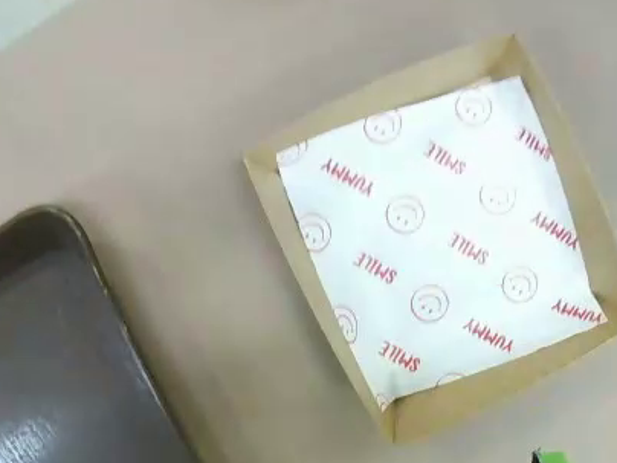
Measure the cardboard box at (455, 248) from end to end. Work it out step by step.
Real size ≈ 15.2 cm
Endpoints: (373, 83), (524, 386)
Size in the image = √((524 − 373)² + (386 − 83)²) = 339 px
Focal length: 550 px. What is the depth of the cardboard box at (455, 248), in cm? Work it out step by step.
Depth = focal length × real size ÷ size in the image = 550 × 15.2 ÷ 339 = 24.7 cm
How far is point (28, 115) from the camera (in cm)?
24.0
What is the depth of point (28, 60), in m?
0.236
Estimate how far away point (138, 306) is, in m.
0.256
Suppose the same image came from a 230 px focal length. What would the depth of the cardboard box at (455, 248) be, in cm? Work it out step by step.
Depth = focal length × real size ÷ size in the image = 230 × 15.2 ÷ 339 = 10.3 cm
